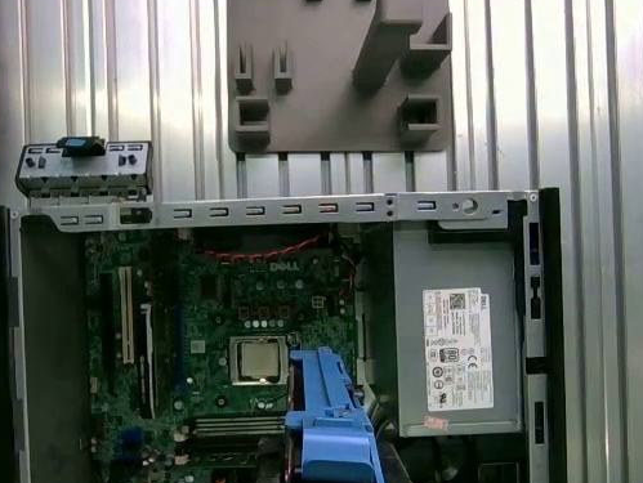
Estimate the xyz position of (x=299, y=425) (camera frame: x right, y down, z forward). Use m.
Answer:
(-0.006, 0.053, 0.143)

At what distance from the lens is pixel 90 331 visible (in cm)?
44.7

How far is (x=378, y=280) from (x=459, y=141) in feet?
0.594

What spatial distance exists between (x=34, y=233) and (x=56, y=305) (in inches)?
2.66

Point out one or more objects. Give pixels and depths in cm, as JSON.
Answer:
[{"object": "grey power supply box", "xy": [460, 344], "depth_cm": 32.6}]

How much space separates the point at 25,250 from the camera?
0.310m

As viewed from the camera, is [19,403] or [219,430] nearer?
[19,403]

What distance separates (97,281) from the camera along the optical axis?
44.9cm

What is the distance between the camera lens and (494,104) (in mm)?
497

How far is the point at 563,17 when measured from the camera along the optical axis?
50.5 cm

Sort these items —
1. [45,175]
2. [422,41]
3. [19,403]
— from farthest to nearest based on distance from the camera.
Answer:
1. [422,41]
2. [45,175]
3. [19,403]

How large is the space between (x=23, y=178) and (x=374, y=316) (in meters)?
0.280

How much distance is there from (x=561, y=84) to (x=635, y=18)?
9.8 cm

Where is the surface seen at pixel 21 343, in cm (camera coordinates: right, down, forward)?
(-18.4, 6.2, 30.0)

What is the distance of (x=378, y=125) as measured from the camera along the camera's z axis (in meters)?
0.482

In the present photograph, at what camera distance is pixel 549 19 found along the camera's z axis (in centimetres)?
50.4

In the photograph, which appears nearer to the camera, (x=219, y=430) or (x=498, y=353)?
(x=498, y=353)

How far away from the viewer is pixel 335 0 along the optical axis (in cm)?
47.8
